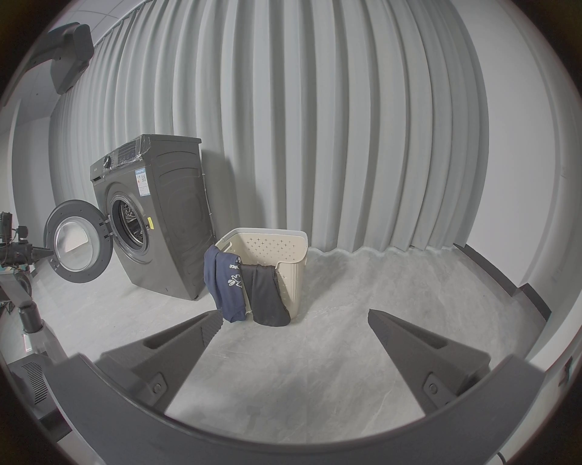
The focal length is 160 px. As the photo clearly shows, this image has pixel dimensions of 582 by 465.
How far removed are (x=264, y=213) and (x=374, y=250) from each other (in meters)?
0.905

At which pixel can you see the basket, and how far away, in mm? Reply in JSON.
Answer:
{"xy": [284, 254], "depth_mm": 798}

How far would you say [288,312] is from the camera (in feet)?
1.956

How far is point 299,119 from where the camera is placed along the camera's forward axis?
0.782m

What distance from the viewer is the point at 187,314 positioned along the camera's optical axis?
667mm

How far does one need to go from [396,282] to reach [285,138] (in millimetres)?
1145

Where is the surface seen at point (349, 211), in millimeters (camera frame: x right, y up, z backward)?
(400, 141, -1056)

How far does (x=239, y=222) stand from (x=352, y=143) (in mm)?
919

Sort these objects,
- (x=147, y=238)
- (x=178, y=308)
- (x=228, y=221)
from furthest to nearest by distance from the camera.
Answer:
1. (x=228, y=221)
2. (x=178, y=308)
3. (x=147, y=238)

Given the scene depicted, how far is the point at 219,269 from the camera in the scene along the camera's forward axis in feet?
1.778

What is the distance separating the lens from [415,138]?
80.0 cm

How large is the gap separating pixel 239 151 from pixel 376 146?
87.7 cm

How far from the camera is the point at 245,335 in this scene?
0.603 m

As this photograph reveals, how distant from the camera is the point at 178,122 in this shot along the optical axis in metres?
0.781

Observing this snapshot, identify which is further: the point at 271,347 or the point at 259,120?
the point at 259,120

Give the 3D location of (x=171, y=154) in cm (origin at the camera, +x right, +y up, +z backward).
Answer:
(-53.7, 34.7, -55.3)

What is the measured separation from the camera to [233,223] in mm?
1145

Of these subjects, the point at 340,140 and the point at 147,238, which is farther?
the point at 340,140
